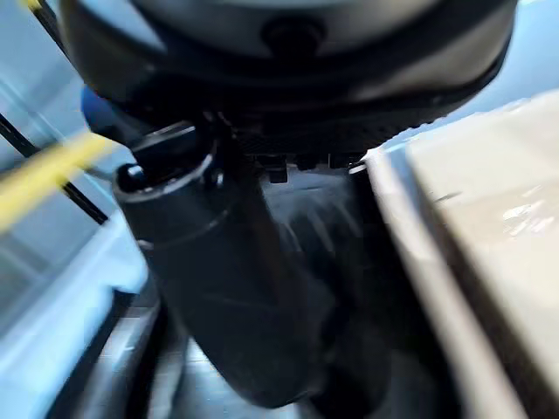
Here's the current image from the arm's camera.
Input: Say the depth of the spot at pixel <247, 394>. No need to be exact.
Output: The depth is 89 millimeters.
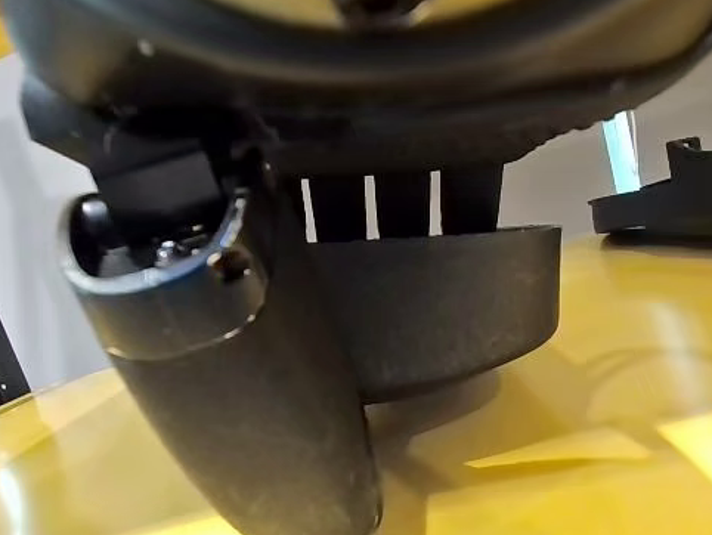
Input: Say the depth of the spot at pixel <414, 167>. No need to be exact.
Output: The depth is 81 millimeters.
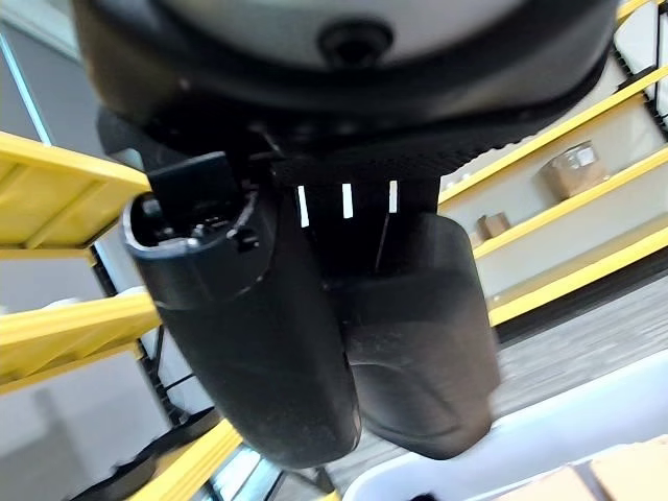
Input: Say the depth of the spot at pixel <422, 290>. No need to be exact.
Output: The depth is 87 millimeters.
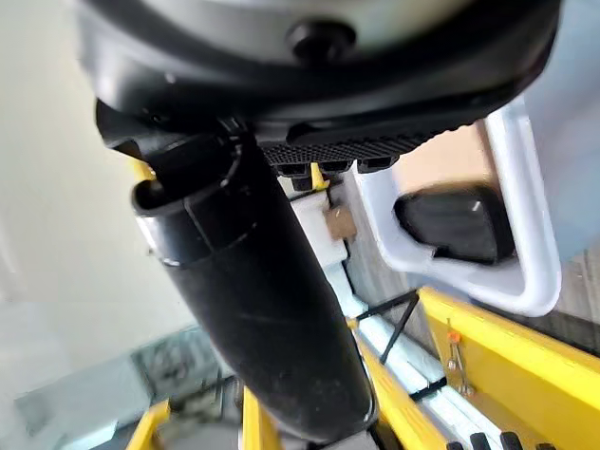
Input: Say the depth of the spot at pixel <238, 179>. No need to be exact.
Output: The depth is 59 millimeters.
